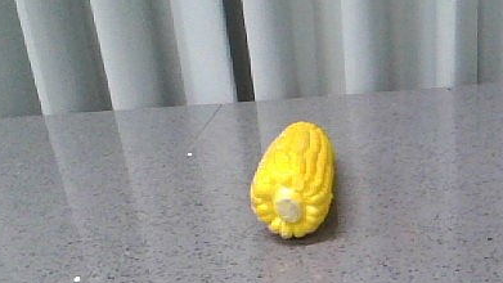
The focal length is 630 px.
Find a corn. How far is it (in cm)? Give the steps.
Pixel: (291, 192)
Endpoints: (254, 179), (332, 179)
Apparent size = 332 − 254 = 78 px
Actual size ≈ 5.1 cm
Depth = focal length × actual size / apparent size = 630 × 5.1 / 78 = 41.2 cm
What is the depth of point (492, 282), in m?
0.330
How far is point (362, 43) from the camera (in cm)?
72.9
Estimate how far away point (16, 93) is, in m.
0.789
